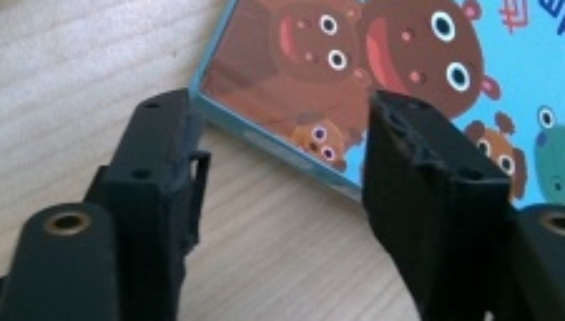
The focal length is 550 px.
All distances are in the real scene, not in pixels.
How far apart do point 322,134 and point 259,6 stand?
0.118 feet

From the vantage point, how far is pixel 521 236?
7.3 cm

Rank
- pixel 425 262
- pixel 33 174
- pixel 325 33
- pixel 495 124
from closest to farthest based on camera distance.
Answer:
pixel 425 262
pixel 33 174
pixel 325 33
pixel 495 124

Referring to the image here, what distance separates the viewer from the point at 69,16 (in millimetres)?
133

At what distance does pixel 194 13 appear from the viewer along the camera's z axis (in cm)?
15.0

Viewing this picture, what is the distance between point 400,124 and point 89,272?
5.8 cm

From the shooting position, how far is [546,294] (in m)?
0.065

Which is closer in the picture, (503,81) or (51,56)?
(51,56)

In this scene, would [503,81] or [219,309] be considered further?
[503,81]

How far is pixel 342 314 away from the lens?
6.24 inches

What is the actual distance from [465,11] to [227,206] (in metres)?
0.097

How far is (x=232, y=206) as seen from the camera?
5.79 inches

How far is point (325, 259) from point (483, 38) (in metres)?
0.085

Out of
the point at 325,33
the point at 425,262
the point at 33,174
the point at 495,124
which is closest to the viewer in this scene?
the point at 425,262

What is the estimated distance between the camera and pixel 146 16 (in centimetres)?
14.3

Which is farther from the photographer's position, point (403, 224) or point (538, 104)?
point (538, 104)

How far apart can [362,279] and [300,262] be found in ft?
0.070

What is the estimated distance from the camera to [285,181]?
156 mm

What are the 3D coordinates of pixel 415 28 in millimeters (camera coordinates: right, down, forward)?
(38, -39, 161)

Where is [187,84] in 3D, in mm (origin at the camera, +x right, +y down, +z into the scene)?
(-26, -21, 146)

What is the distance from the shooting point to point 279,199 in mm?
154

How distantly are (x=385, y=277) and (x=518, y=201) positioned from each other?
0.045m

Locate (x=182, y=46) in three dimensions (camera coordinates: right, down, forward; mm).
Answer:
(-28, -32, 147)
